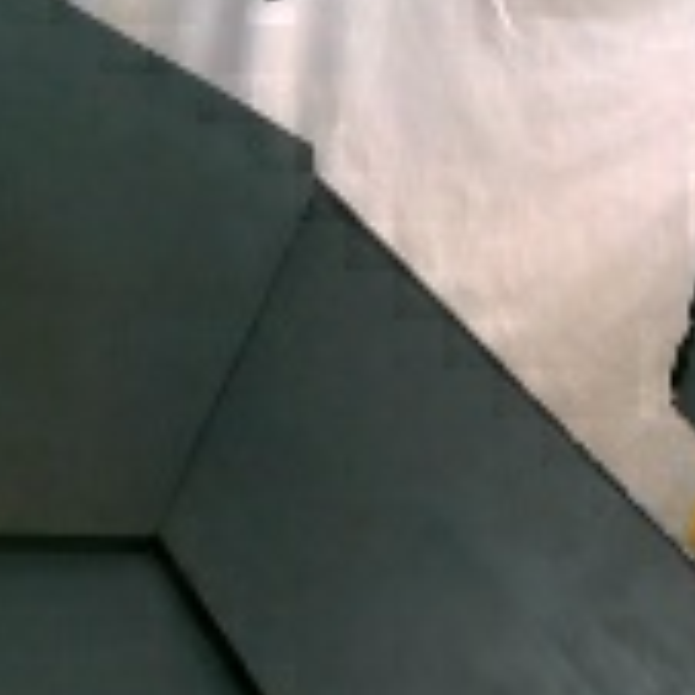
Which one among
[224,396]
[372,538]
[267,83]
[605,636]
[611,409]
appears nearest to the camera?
[605,636]

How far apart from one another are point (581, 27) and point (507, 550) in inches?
13.31

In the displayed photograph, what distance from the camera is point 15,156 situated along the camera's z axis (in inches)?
18.46

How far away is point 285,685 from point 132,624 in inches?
2.99

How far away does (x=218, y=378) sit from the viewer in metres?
0.564

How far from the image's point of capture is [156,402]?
0.525m

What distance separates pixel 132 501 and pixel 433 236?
0.313 m

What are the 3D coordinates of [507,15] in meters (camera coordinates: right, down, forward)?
(0.124, -0.193, 0.735)

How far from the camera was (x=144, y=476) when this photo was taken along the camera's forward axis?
51.5 cm

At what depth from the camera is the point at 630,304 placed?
2.030 ft

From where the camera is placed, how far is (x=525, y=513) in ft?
1.673

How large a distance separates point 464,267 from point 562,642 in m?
0.284

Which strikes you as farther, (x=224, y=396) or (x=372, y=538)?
(x=224, y=396)

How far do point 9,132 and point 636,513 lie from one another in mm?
348

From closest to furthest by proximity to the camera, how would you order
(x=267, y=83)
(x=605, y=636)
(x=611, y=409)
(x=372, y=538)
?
(x=605, y=636), (x=372, y=538), (x=611, y=409), (x=267, y=83)

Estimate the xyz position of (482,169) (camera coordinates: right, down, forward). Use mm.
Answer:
(103, -101, 723)

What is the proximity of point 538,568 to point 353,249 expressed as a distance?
207mm

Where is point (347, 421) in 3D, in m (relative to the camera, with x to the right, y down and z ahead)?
(0.001, 0.031, 0.548)

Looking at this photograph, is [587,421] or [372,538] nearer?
[372,538]

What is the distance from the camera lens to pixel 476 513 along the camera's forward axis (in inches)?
20.14

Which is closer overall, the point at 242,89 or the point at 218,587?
the point at 218,587

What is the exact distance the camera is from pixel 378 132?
0.779m

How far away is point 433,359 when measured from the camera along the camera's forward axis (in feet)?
1.861
